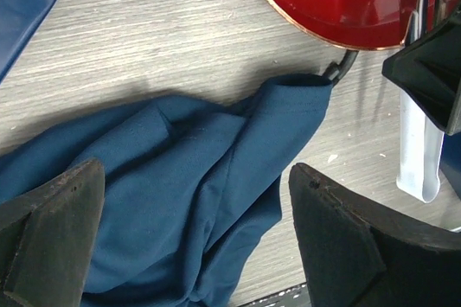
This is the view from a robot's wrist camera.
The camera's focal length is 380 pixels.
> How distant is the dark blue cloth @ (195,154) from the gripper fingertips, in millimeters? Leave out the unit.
107
